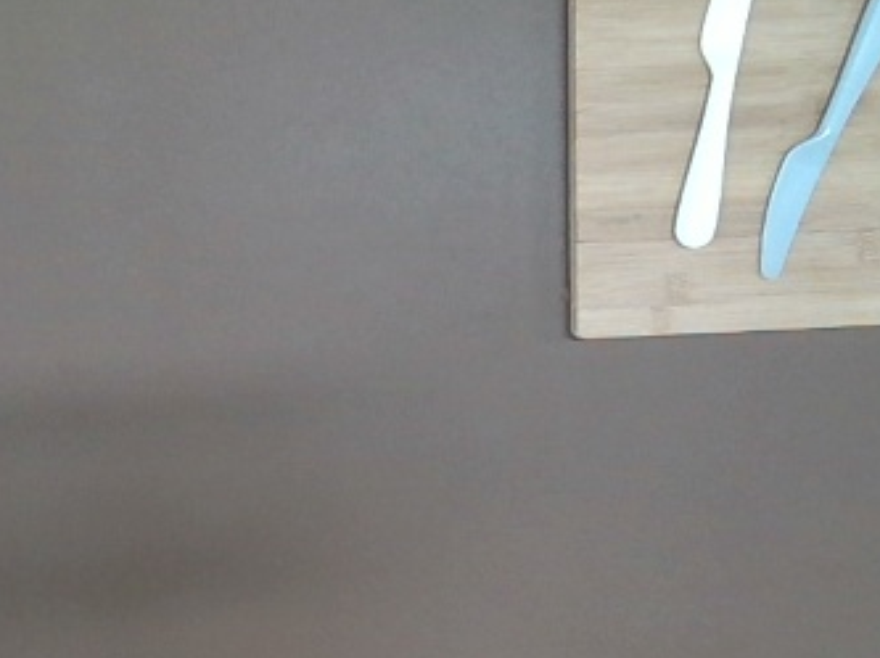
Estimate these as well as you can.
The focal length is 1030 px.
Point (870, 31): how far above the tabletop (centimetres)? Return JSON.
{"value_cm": 1.5}

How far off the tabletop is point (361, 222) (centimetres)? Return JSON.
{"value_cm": 0.0}

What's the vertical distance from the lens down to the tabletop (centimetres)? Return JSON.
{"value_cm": 60.7}

